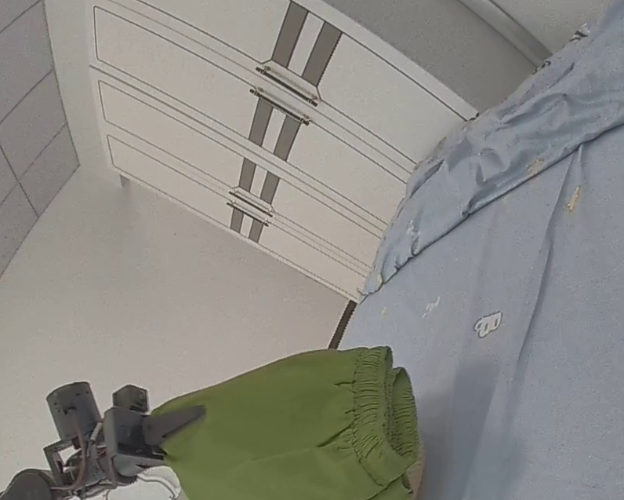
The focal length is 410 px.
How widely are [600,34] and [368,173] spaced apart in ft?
3.70

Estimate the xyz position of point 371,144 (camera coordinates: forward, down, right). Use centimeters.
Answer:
(152.0, -38.4, 19.9)

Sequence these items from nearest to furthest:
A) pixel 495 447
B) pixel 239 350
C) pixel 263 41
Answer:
1. pixel 495 447
2. pixel 263 41
3. pixel 239 350

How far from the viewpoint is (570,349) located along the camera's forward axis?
0.967 ft

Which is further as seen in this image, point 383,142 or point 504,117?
point 383,142

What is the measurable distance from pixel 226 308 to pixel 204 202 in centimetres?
119.1

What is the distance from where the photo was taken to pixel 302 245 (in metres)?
2.33

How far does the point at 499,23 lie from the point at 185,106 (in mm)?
1263

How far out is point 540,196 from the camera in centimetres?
53.3

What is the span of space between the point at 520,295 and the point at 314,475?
11.92 inches

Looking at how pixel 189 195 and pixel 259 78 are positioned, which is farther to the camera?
pixel 189 195

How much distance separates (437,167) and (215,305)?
263.3 cm

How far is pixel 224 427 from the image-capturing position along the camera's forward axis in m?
0.39

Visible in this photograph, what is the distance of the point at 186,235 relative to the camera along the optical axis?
11.775 ft

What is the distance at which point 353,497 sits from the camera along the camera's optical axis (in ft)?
1.03

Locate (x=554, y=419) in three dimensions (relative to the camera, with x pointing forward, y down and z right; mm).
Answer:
(264, 129, 189)

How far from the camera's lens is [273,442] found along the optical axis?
0.36 metres

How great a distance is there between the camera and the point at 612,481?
0.584ft

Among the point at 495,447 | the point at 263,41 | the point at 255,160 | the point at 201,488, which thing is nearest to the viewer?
the point at 495,447

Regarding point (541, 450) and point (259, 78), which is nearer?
point (541, 450)

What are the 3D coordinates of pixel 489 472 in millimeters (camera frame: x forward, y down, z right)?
(299, 193, 149)

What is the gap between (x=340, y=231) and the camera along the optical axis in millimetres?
2052

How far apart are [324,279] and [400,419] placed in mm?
2150
